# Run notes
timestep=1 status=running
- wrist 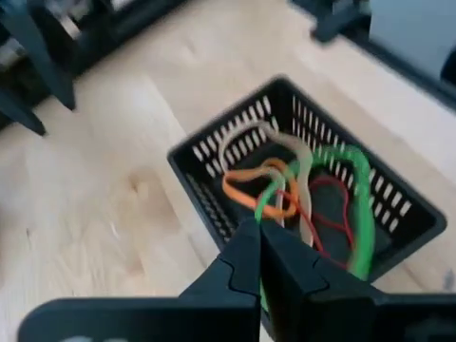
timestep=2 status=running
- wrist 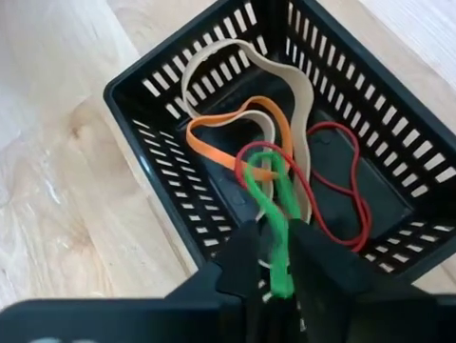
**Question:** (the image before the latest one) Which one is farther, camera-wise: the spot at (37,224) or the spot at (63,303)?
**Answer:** The spot at (37,224).

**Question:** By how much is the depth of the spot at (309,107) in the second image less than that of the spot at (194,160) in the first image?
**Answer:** 0.080 meters.

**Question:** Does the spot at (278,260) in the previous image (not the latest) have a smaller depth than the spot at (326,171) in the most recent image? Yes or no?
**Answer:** Yes.

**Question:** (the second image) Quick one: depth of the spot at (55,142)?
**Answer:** 0.237 meters.

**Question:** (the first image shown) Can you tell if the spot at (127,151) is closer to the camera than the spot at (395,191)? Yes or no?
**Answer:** No.

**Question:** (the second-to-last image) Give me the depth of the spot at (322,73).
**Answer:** 0.295 meters.

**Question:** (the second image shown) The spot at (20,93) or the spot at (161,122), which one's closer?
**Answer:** The spot at (161,122).

